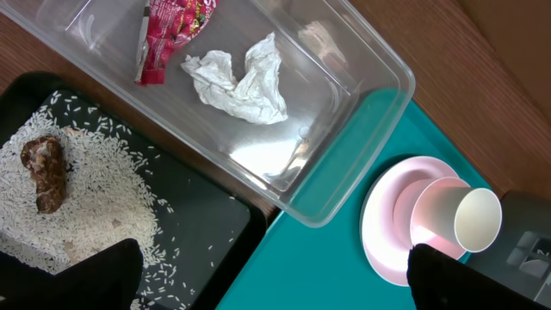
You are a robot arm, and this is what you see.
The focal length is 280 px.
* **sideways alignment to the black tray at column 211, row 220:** left: 7.7 cm
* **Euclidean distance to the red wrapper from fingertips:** 26.9 cm
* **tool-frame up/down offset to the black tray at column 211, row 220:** down: 14.0 cm
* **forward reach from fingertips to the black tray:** 19.1 cm
